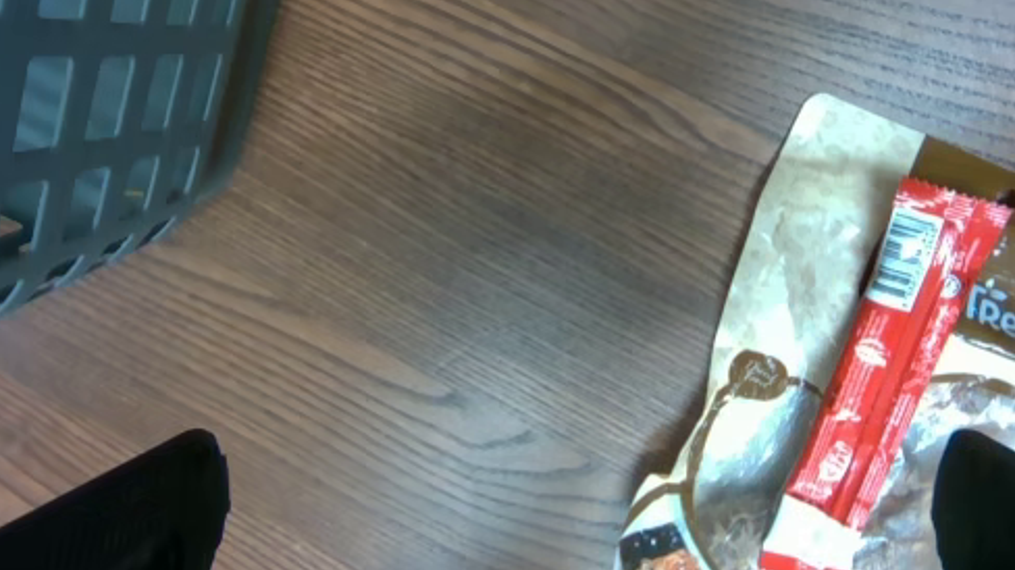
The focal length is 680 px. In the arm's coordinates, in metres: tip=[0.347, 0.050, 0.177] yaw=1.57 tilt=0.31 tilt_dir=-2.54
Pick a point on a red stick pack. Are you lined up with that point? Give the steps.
Red stick pack: pixel (947, 225)
Spot straight below the gripper: (649, 226)
Offset right in the picture ~ 0.098 m
Offset up in the picture ~ 0.012 m
Picture right, in the arm's axes = (cos(yaw), sin(yaw)) = (cos(1.57), sin(1.57)) = (0.001, 1.000)
Picture up, in the arm's axes = (-sin(yaw), cos(yaw)) = (-1.000, 0.001)
Move = offset right * picture right + offset up * picture up = 0.098 * (0.001, 1.000) + 0.012 * (-1.000, 0.001) = (-0.012, 0.098) m
Goal = tip + move = (0.347, 0.050) + (-0.012, 0.098) = (0.335, 0.148) m
Length of the move = sqrt((-0.012)**2 + 0.098**2) = 0.099 m
Lined up (within 0.02 m)? 0.099 >= 0.02, so no
